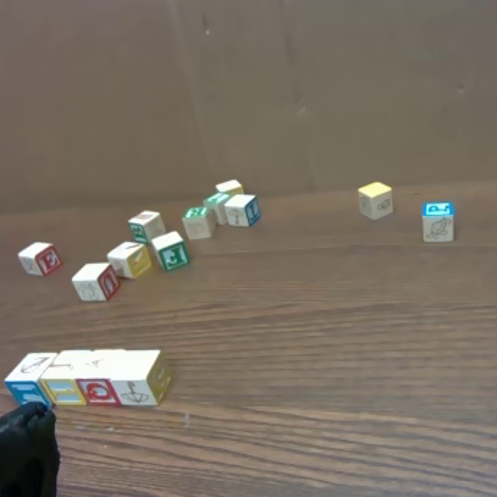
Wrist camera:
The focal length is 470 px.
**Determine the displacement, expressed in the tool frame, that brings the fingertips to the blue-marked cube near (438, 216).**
133 millimeters right, 84 millimeters down, 365 millimeters forward

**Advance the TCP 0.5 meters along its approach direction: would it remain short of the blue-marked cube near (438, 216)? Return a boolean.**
False

